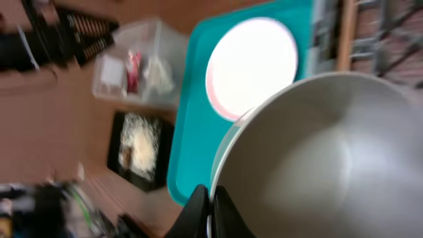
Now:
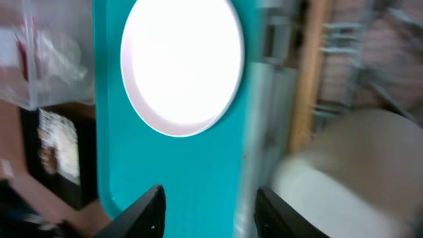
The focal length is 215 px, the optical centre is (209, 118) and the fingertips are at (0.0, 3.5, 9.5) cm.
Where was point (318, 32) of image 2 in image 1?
[348, 41]
